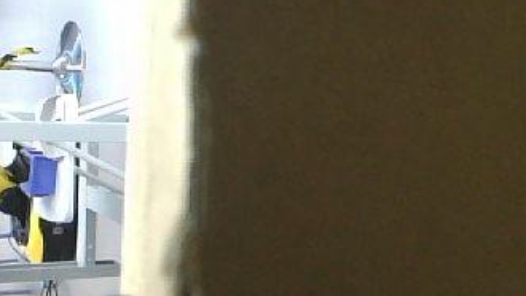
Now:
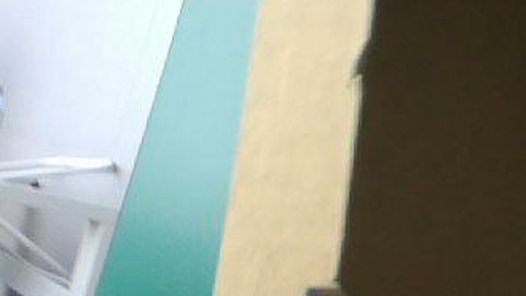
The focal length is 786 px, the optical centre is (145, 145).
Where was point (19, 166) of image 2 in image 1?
[108, 102]
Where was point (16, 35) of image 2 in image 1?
out of view
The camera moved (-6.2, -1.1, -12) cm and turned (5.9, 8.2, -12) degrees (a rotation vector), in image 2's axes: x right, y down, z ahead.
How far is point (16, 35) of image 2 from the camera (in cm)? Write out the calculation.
In image 1: out of view, so can't triangulate
Depth by eye ~ 374.4 cm
